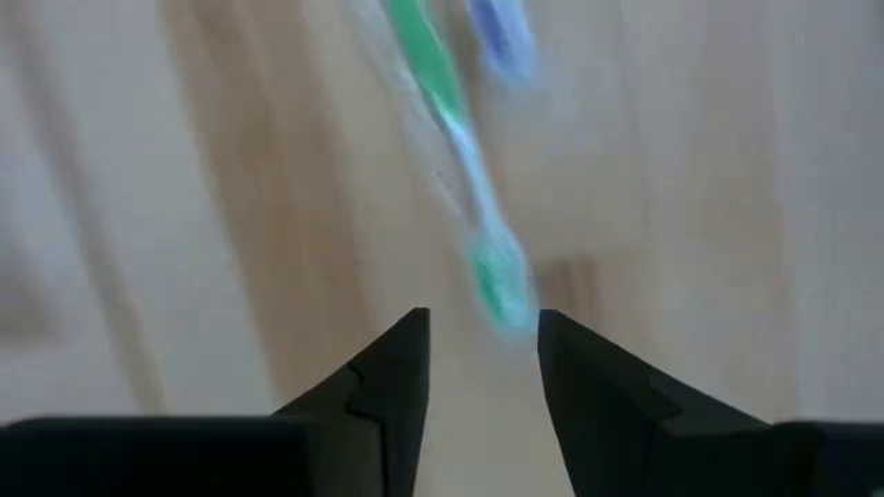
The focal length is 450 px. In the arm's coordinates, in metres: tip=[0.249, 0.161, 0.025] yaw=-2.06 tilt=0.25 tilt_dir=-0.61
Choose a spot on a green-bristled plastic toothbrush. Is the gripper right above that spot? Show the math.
Green-bristled plastic toothbrush: at (495, 256)
Spot straight below the gripper: (471, 296)
Gap right in the image ≈ 0.008 m
Gap up in the image ≈ 0.013 m
Image right, in the arm's axes = (cos(yaw), sin(yaw)) = (cos(-2.06), sin(-2.06)) = (-0.470, -0.883)
Image up, in the arm's axes = (-sin(yaw), cos(yaw)) = (0.883, -0.470)
Move = gap right × image right + gap up × image up = 0.008 × (-0.470, -0.883) + 0.013 × (0.883, -0.470) = (0.008, -0.013) m
Target = tip + move = (0.249, 0.161) + (0.008, -0.013) = (0.257, 0.148) m
Length of the move = √(0.008² + (-0.013)²) = 0.015 m
Lined up (within 0.02 m)? 0.015 < 0.02, so yes
